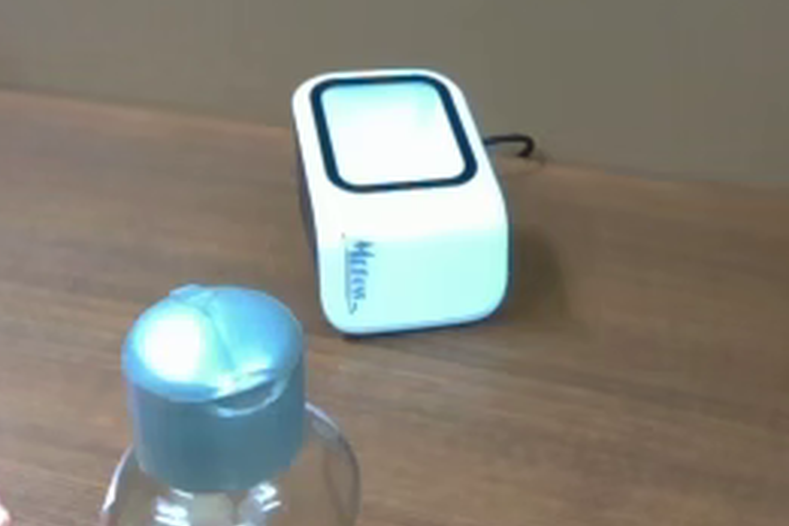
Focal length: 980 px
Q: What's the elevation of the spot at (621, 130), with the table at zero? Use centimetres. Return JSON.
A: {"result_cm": 2.8}
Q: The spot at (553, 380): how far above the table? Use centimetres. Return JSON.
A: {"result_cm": 0.0}
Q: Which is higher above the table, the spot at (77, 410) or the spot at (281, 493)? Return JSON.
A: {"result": "spot at (281, 493)"}
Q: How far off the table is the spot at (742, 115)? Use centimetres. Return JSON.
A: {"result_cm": 4.8}
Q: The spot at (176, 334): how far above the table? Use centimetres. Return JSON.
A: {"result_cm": 16.5}
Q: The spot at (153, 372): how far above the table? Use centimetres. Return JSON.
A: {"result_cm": 16.2}
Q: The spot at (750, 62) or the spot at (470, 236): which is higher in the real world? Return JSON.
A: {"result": "spot at (750, 62)"}
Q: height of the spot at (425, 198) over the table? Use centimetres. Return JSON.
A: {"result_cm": 6.2}
